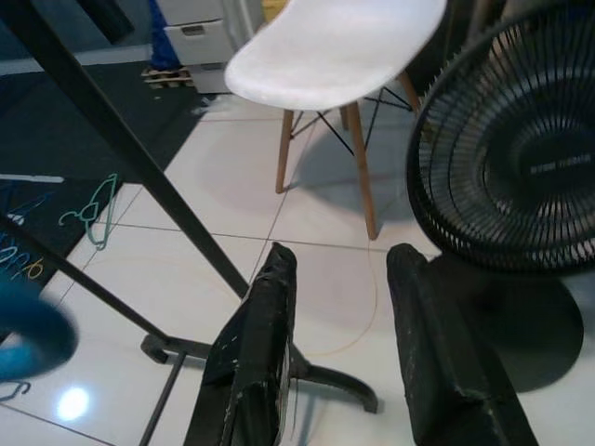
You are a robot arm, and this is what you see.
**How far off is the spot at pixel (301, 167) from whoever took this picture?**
about 1.128m

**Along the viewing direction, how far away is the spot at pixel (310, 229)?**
about 0.985m

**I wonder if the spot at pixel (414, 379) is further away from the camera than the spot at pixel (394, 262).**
nope

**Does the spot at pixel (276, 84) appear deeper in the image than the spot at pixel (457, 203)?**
yep

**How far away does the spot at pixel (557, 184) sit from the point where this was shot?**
about 0.448m

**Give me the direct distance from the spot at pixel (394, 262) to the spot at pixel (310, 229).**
about 0.883m

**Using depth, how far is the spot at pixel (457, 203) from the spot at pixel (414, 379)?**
about 0.444m

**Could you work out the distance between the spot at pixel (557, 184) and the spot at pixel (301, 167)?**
about 0.753m

